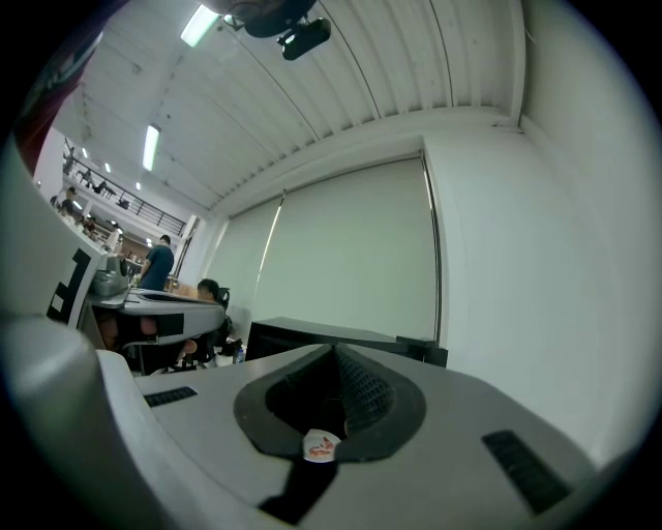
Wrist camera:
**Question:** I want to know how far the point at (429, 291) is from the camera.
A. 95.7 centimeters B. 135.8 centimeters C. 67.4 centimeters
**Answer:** A

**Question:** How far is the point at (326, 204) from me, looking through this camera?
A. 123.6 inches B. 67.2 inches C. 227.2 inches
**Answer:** B

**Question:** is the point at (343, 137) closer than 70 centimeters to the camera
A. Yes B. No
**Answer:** B

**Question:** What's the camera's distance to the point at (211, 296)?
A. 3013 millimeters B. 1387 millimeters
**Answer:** B

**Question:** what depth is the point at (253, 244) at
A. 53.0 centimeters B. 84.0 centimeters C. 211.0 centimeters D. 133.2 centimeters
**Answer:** C

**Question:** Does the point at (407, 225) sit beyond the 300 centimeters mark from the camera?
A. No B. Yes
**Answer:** A

